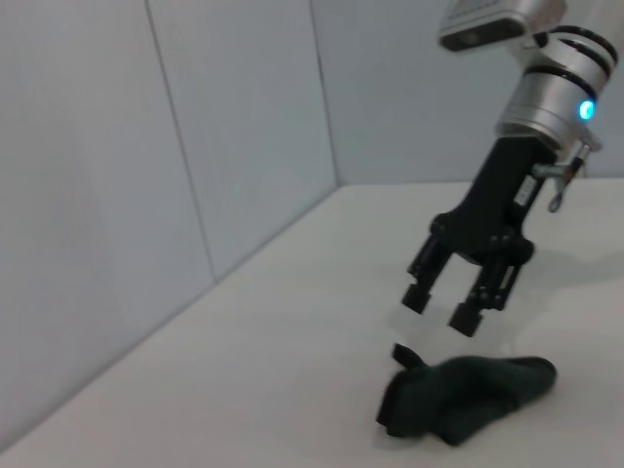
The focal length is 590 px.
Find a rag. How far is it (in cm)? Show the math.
Pixel: (468, 395)
Edge pixels: (462, 443), (470, 356)
Size in pixels = √((470 − 462)² + (443 − 356)²) = 87 px
Actual size ≈ 5.9 cm
Depth = focal length × actual size / size in pixels = 590 × 5.9 / 87 = 40.0 cm
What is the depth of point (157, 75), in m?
0.625
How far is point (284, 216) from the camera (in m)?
0.870
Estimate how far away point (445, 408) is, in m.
0.410
